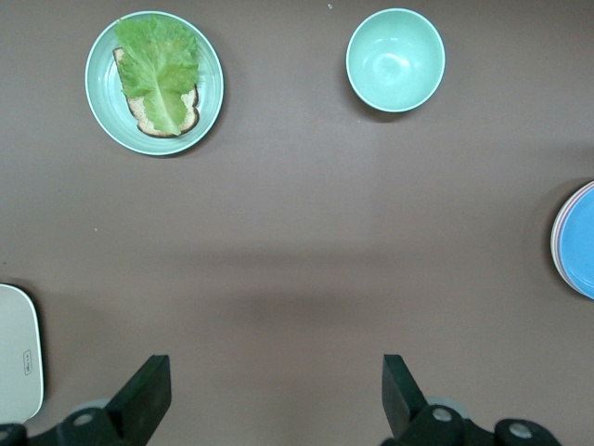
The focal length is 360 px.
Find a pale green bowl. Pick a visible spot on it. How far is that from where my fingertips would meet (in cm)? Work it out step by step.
Where the fingertips would meet: at (277, 363), depth: about 16.4 cm
Pale green bowl: at (395, 59), depth: about 51.9 cm
Ahead = object depth - fingertip depth = 51.9 - 16.4 = 35.5 cm
Right of the fingertips: about 14.9 cm
Down from the fingertips: about -30.5 cm
Straight-line distance = sqrt(ahead^2 + right^2 + down^2) = sqrt(35.5^2 + 14.9^2 + (-30.5)^2) = 49.1 cm
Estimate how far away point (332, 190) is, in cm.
55.8
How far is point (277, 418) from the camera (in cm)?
61.1
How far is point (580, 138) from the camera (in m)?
0.547
